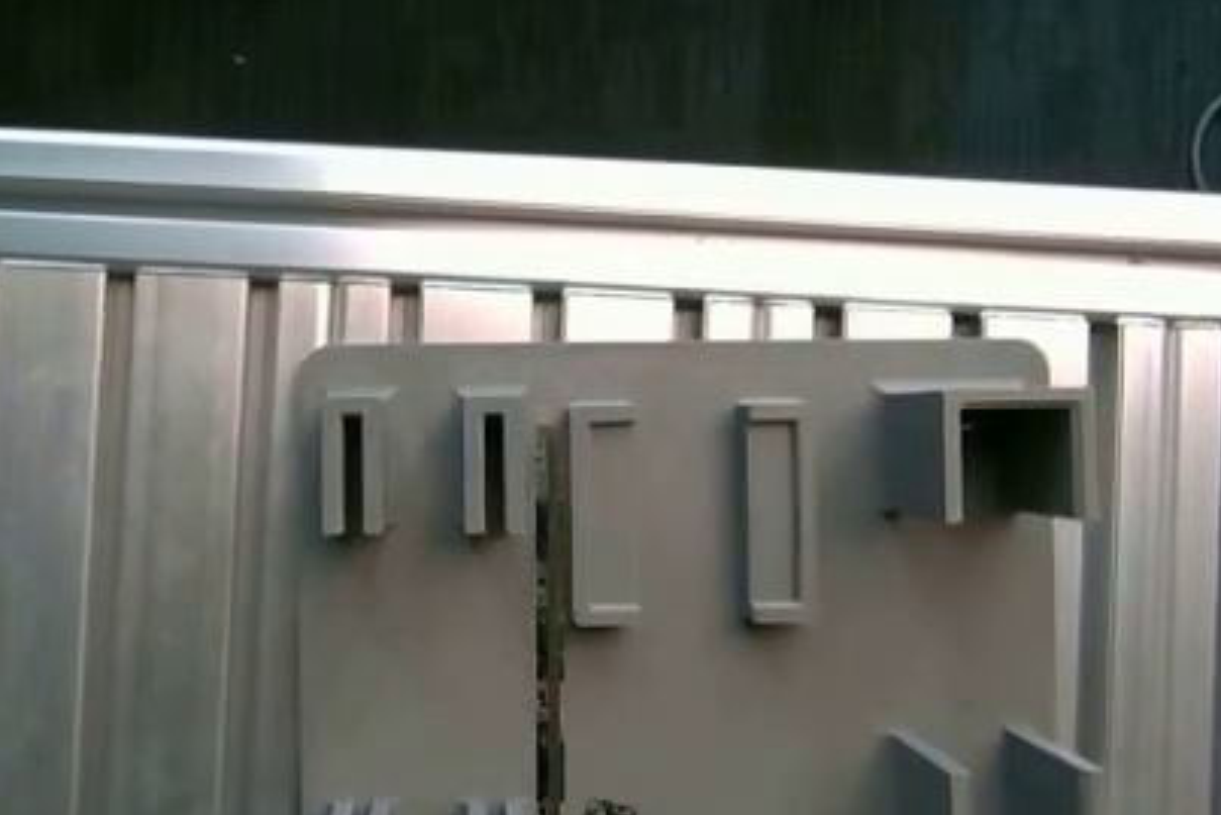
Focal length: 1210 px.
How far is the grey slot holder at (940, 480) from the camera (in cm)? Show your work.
Real size ≈ 4.9 cm
Edges: (886, 452), (1089, 452)
Apparent size = 1089 − 886 = 203 px
Depth = focal length × real size ÷ apparent size = 1210 × 4.9 ÷ 203 = 29.2 cm
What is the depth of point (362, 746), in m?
0.324
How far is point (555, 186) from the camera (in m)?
0.335
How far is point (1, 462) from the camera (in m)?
0.330
